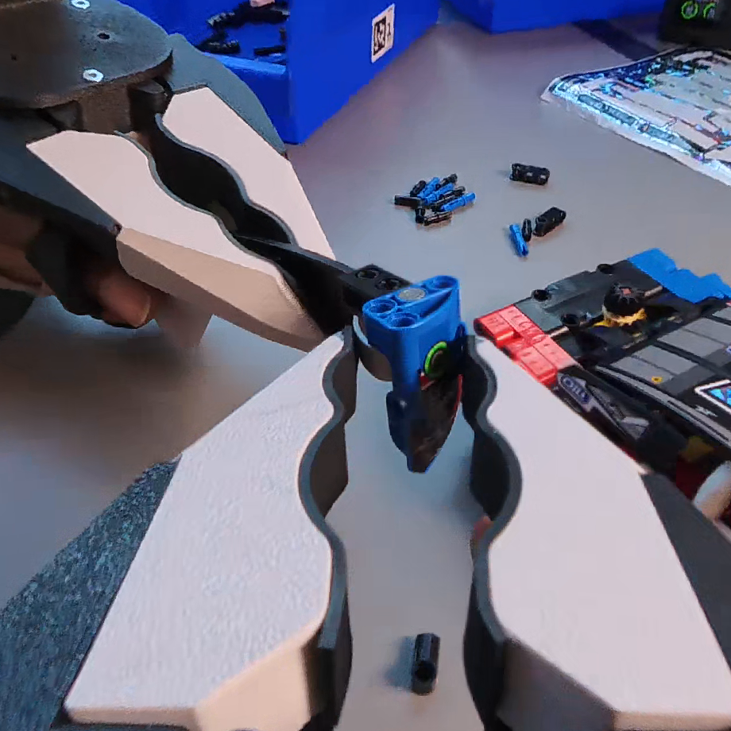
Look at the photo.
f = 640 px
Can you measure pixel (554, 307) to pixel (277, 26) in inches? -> roughly 19.0 inches
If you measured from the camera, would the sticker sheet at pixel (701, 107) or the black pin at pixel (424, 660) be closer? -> the black pin
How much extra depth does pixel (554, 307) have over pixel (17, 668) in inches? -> roughly 6.4 inches
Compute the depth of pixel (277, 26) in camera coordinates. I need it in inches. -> roughly 23.6 inches
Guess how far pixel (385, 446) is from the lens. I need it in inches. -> roughly 9.8 inches
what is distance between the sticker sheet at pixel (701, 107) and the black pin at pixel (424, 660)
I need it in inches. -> roughly 17.1 inches
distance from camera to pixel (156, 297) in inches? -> roughly 8.4 inches
